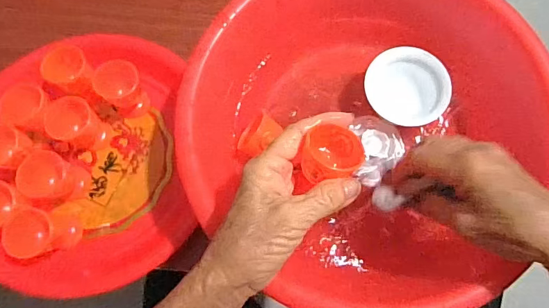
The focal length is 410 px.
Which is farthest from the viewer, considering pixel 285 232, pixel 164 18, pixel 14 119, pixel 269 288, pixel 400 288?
pixel 164 18

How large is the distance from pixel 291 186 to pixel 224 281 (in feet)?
0.269

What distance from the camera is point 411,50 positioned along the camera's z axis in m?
0.397

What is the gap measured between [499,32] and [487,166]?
0.168 meters

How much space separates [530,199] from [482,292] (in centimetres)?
8.3

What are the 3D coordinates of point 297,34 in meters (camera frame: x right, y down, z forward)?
(0.025, -0.126, 0.425)

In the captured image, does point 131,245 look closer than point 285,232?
No

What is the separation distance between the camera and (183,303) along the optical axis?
0.874 feet

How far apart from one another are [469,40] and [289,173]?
9.28 inches

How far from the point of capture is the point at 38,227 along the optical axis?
1.338ft

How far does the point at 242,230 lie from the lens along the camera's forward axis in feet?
0.855

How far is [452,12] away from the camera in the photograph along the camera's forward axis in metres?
0.381

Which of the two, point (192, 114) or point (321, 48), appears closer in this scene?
point (192, 114)

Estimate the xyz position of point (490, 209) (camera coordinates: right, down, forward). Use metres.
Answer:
(0.139, 0.035, 0.256)

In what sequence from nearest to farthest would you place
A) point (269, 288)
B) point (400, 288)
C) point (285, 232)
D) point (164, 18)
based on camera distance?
point (285, 232) → point (269, 288) → point (400, 288) → point (164, 18)

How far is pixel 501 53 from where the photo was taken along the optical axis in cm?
36.1

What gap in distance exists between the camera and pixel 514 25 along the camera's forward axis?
1.124ft

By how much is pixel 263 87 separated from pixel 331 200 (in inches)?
7.57

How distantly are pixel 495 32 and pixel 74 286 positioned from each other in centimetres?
45.6

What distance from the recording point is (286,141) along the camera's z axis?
28.9 centimetres

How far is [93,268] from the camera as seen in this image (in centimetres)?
41.3

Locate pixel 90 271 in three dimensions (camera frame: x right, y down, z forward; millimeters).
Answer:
(-171, 109, 411)

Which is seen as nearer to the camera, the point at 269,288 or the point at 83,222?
the point at 269,288
